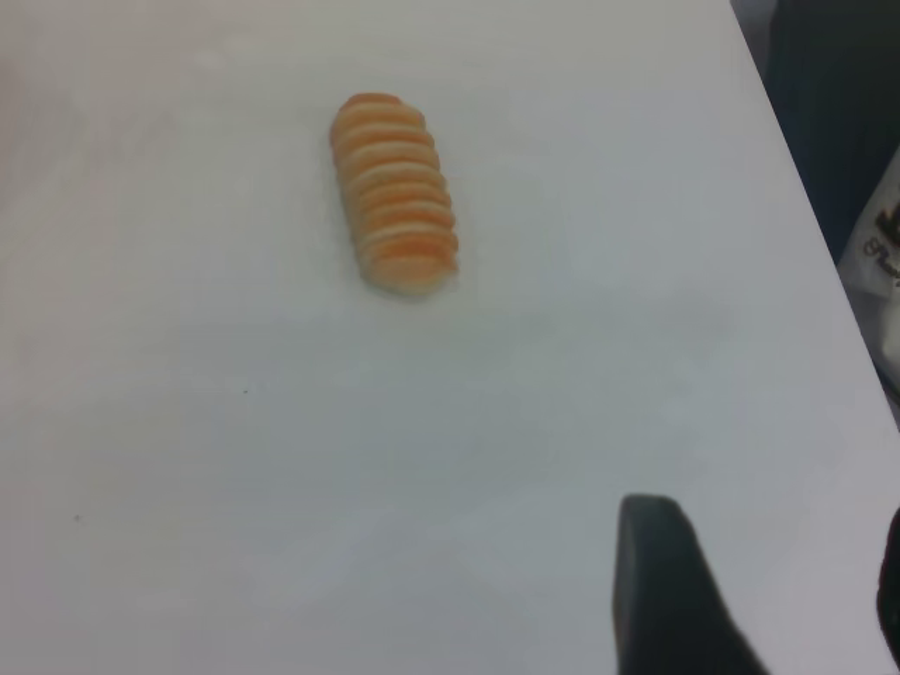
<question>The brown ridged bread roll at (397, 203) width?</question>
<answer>6.2 centimetres</answer>
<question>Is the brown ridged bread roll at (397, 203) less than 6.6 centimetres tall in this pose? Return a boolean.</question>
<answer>true</answer>
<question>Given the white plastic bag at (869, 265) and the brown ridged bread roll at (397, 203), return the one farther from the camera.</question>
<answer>the white plastic bag</answer>
